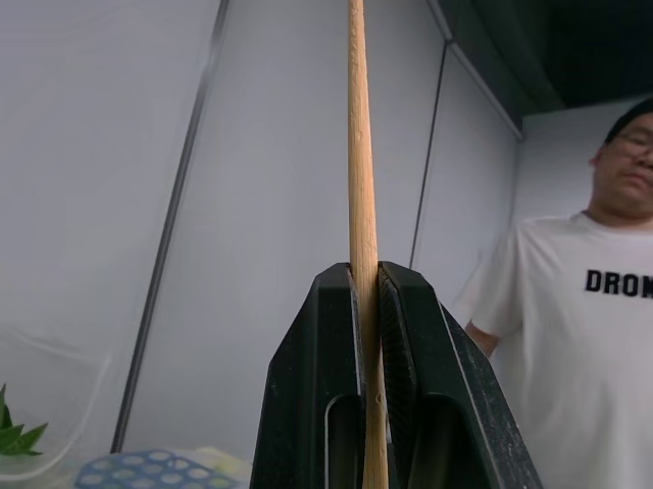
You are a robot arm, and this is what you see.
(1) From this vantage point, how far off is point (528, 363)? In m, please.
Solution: The depth is 0.88 m.
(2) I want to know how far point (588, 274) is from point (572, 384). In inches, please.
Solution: It comes to 9 in.
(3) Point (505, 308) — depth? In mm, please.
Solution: Estimated at 935 mm.
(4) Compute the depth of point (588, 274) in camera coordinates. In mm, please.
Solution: The depth is 866 mm.
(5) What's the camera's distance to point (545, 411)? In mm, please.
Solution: Looks like 844 mm.
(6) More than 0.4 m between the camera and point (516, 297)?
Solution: yes
